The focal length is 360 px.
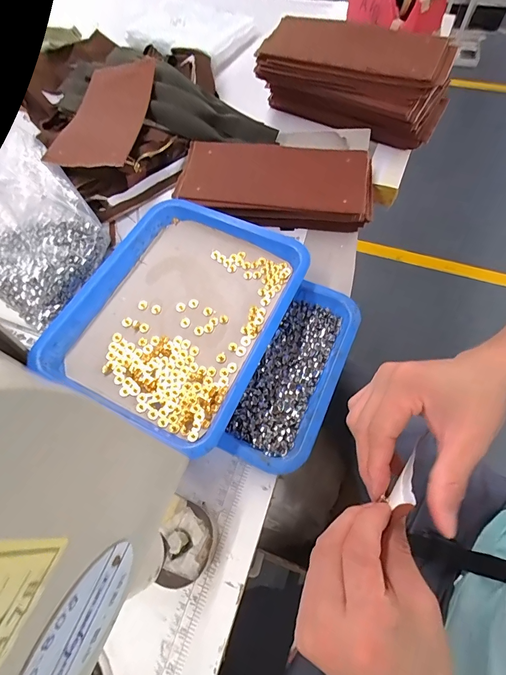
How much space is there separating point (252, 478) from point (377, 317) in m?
1.33

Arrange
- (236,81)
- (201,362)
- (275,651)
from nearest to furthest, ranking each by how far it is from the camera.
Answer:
(201,362)
(275,651)
(236,81)

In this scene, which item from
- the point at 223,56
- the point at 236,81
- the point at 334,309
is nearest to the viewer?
the point at 334,309

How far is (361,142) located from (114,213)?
1.254 feet

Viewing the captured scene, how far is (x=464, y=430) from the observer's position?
23.5cm

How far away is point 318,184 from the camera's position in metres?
0.47

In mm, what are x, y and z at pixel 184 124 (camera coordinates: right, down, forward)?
(-105, -326, 544)

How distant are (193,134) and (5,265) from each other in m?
0.33

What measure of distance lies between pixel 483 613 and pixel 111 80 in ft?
2.81

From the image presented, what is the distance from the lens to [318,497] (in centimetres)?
84.7

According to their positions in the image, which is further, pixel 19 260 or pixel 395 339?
pixel 395 339

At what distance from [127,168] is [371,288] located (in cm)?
117.8

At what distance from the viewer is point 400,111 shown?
48.8 cm

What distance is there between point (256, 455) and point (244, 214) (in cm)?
31.8

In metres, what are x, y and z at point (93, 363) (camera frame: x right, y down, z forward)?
(-0.176, 0.029, 0.393)

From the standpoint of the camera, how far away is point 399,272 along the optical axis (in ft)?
4.47

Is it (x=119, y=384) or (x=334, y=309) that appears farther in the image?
(x=334, y=309)

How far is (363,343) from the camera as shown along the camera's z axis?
1.66 m

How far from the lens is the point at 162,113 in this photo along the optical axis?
541 mm

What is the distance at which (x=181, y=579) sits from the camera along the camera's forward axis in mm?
310

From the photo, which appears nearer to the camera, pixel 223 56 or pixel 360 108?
pixel 360 108

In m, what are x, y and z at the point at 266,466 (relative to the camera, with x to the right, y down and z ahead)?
(0.013, 0.128, 0.352)

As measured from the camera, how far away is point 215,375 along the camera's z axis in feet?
1.27
